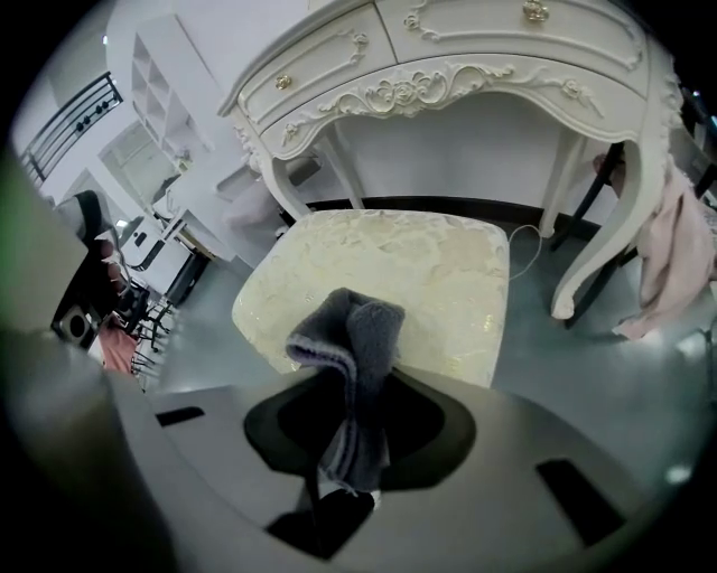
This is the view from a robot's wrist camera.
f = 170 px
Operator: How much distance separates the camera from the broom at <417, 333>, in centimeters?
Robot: Broom not found.
